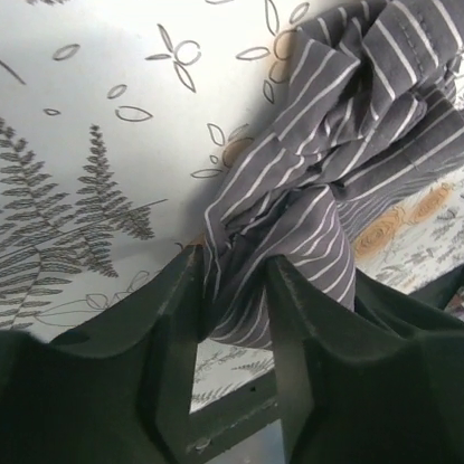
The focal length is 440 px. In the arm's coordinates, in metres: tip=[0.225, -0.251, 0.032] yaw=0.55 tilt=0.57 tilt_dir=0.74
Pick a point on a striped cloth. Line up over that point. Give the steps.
Striped cloth: pixel (369, 128)
Spot straight below the gripper: (233, 257)
Error right in the image: about 0.035 m
Error up in the image: about 0.049 m
Image right, in the arm's axes = (cos(yaw), sin(yaw)) = (cos(0.55), sin(0.55)) = (0.853, 0.523)
Image up, in the arm's axes = (-sin(yaw), cos(yaw)) = (-0.523, 0.853)
Move = error right * image right + error up * image up = 0.035 * (0.853, 0.523) + 0.049 * (-0.523, 0.853) = (0.004, 0.060) m
New position = tip + move = (0.225, -0.251) + (0.004, 0.060) = (0.229, -0.191) m
Distance to move = sqrt(0.004^2 + 0.060^2) = 0.060 m
Already lined up (within 0.02 m)? 0.060 >= 0.02, so no
